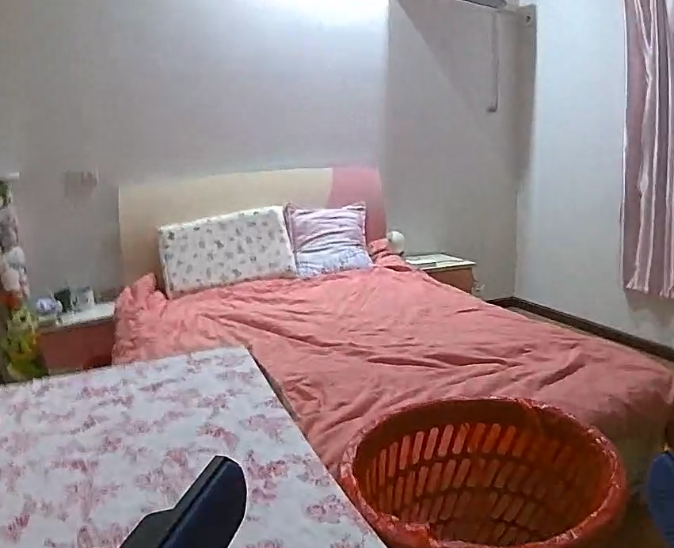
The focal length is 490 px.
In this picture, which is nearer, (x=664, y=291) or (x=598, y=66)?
(x=664, y=291)

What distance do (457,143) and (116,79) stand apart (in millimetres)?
2100

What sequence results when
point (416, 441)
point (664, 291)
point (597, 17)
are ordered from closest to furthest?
1. point (416, 441)
2. point (664, 291)
3. point (597, 17)

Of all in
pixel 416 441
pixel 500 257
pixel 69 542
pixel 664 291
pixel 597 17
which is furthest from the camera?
pixel 500 257

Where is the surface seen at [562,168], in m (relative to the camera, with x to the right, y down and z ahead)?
(1.418, -0.713, 2.868)

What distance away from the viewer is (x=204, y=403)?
0.57 m

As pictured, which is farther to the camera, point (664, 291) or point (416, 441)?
point (664, 291)

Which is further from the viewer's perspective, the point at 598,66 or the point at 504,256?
the point at 504,256

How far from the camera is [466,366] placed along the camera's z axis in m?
1.27

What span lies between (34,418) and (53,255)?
6.736 ft

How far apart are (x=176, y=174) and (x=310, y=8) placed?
1.19 metres

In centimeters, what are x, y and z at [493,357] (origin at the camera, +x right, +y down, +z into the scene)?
(43.2, 23.1, 129.5)

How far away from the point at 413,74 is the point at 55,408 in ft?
9.18

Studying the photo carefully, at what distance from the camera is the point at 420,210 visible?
2999mm

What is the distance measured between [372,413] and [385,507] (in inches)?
21.26

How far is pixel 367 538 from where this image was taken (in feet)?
1.05

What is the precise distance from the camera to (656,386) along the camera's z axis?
3.418ft

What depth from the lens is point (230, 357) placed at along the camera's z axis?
718 mm

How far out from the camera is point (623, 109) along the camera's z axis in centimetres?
237.6

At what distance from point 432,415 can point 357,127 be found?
244.5 centimetres

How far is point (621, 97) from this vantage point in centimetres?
238.4

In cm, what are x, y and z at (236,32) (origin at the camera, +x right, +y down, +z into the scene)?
(-60.8, -130.8, 242.3)

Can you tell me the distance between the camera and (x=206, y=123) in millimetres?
2452
